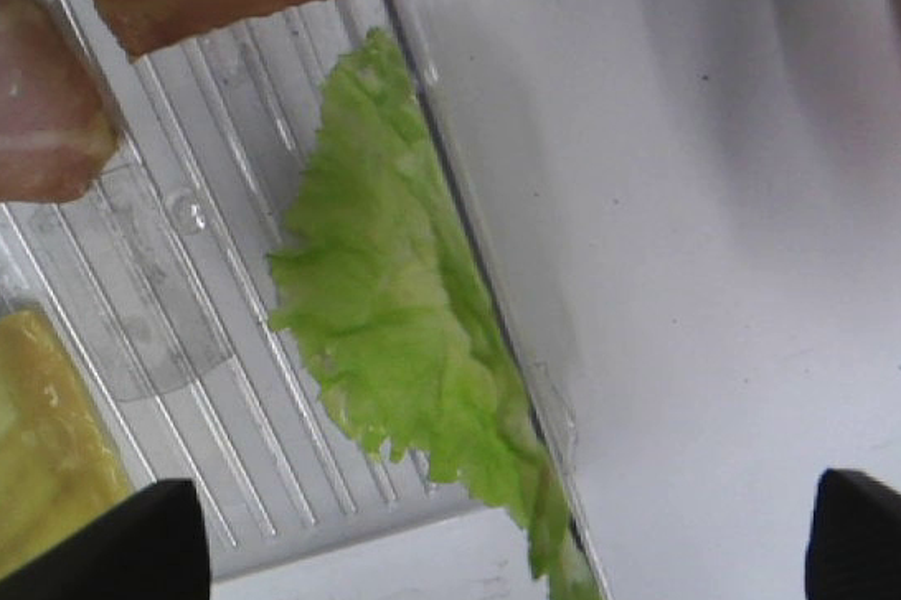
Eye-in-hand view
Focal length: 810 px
If the lettuce located at (386, 309) were knocked directly away from the slice located at (53, 473), would it slide toward the left or right edge of the picture? Answer: Right.
If the lettuce located at (386, 309) were pushed directly away from the slice located at (53, 473), would it move to the right or left in the image? Answer: Right.
If this photo were turned upside down, which would then appear higher in it: the lettuce located at (386, 309) or the slice located at (53, 473)? Answer: The slice.
